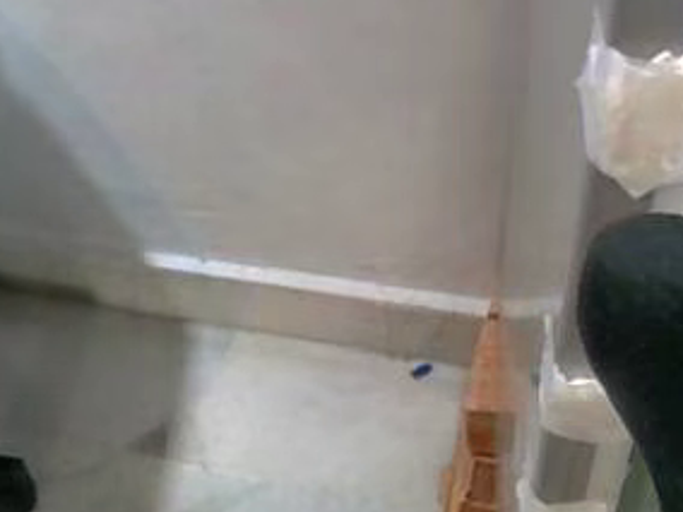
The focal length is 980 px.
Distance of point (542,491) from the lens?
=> 40 cm.
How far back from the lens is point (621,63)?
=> 26 cm.
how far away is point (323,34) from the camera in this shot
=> 82 cm.
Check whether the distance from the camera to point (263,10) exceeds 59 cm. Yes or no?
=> Yes.
